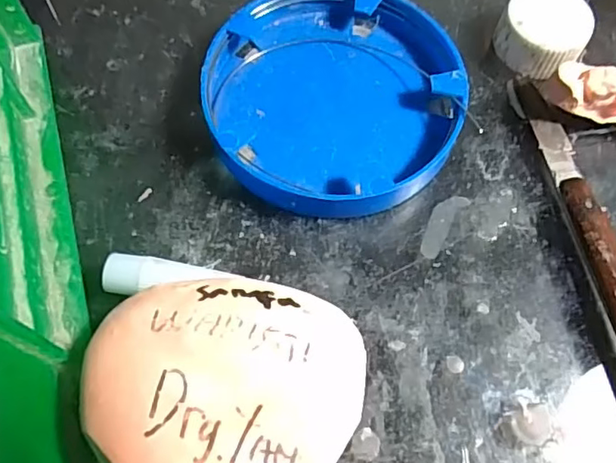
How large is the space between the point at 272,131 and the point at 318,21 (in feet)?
0.16

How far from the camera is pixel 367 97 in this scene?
7.19 inches

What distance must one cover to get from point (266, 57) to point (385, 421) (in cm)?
12.0

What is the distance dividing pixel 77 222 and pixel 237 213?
0.153 ft

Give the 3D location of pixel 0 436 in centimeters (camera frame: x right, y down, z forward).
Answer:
(-6.3, 4.2, 11.7)

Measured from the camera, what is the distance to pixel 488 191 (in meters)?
0.17

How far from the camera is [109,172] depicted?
0.572 ft

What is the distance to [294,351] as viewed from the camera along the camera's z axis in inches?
4.95

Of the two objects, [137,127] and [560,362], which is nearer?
[560,362]

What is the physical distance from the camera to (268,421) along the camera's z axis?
11.8cm

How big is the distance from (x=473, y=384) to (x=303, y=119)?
0.09m

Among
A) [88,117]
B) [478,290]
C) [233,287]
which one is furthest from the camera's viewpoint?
[88,117]

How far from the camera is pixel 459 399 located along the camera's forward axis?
150 mm

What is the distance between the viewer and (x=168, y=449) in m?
0.12

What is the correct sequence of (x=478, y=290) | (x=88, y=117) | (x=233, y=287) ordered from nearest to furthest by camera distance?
(x=233, y=287)
(x=478, y=290)
(x=88, y=117)

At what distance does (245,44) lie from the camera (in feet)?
0.63

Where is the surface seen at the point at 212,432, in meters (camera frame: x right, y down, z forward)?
(-0.019, 0.041, 0.116)

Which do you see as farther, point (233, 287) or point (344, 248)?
point (344, 248)

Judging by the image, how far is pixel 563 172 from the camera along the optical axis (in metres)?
0.17

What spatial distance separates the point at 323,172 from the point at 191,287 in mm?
57

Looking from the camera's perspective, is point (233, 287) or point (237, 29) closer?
point (233, 287)

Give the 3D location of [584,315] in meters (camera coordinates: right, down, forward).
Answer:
(0.077, 0.023, 0.156)

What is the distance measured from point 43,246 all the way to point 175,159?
4.6 centimetres
